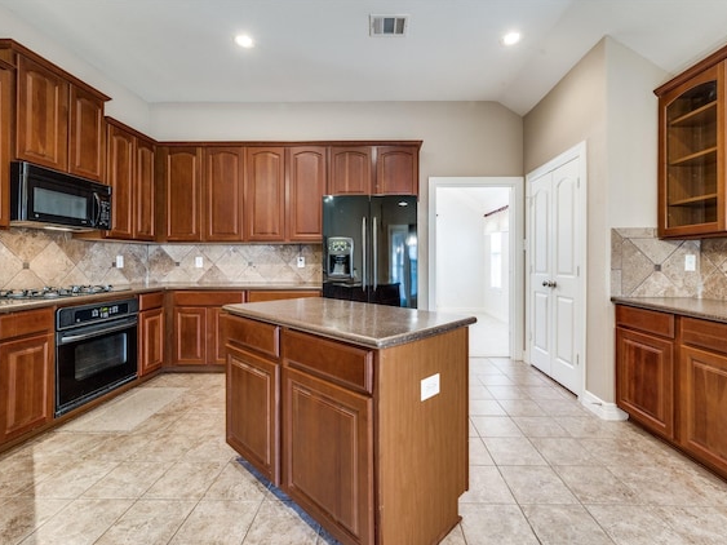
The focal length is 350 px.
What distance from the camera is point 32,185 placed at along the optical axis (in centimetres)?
252

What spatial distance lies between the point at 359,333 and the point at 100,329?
2.68 m

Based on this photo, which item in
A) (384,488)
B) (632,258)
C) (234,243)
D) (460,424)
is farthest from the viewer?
(234,243)

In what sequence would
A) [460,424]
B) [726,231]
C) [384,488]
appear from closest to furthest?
[384,488] → [460,424] → [726,231]

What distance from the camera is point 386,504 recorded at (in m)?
1.22

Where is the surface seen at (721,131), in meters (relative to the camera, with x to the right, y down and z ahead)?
(2.20, -0.87, 2.10)

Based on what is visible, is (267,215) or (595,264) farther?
(267,215)

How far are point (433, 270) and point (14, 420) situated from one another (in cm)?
371

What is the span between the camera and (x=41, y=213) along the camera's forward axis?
260 cm

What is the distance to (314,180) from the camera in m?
3.97

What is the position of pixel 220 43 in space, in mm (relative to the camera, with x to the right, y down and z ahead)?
(-1261, -2025, 3164)

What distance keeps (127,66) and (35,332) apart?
2.72 metres

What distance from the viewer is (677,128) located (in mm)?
2492

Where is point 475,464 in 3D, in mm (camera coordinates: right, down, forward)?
(672, 1143, 2085)

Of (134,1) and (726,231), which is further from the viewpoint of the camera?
(134,1)

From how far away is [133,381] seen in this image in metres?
3.36

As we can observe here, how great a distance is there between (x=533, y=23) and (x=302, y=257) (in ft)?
10.5

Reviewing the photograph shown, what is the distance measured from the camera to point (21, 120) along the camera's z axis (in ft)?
8.17

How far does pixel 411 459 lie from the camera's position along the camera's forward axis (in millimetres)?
1309

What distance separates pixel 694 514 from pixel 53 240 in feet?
15.6

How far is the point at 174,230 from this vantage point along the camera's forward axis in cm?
401

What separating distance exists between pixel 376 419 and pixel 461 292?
24.4ft

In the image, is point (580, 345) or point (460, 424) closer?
point (460, 424)
